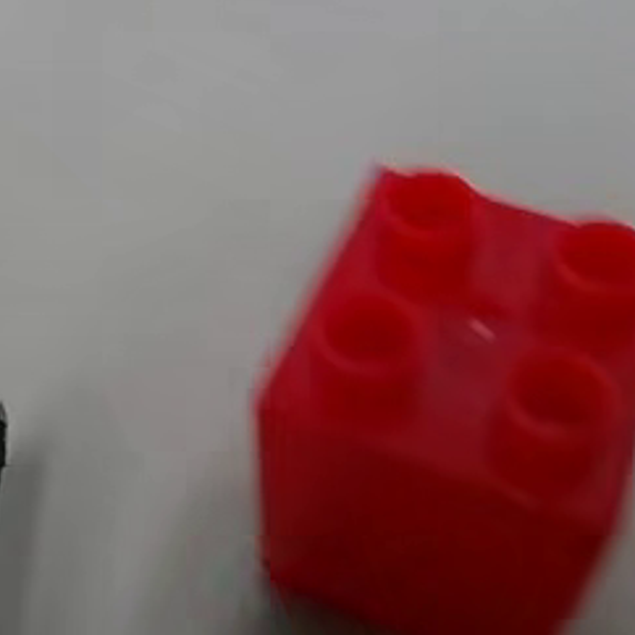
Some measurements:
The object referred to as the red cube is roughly 4.3 cm long.
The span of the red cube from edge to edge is 3.0 cm.
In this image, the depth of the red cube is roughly 8.4 cm.
